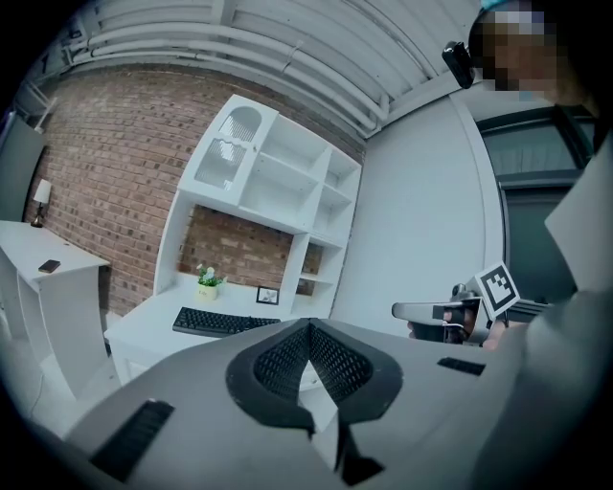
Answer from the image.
Input: In this picture, how far from the camera is the surface at (382, 288)? Report lengths in centimeters. Roughly is fine. Say it as you would aloud.
Output: Ninety-six centimetres.
Input: In this picture, how far from the camera is the keyboard seen at (225, 322)? Report lengths in centimeters. Roughly is fine. Say it as you would aloud.
Output: Forty-eight centimetres.
Input: In this picture, how far from the camera is the surface at (302, 200)? Report lengths in centimeters. Roughly is fine. Say it as you would aloud.
Output: One hundred centimetres.
Input: In this picture, how far from the camera is the surface at (364, 318)? Report lengths in centimeters. Roughly is fine. Say it as you would aloud.
Output: One hundred centimetres.
Input: In this picture, how far from the camera is the surface at (372, 281)? Report lengths in centimeters. Roughly is fine. Say it as you would aloud.
Output: One hundred six centimetres.
Input: In this picture, how far from the camera is the surface at (418, 221)? Report lengths in centimeters. Roughly is fine. Say it as you would aloud.
Output: Eighty-six centimetres.
Input: is the surface at (322, 250) nearer to camera compared to the surface at (198, 321)
Output: No.
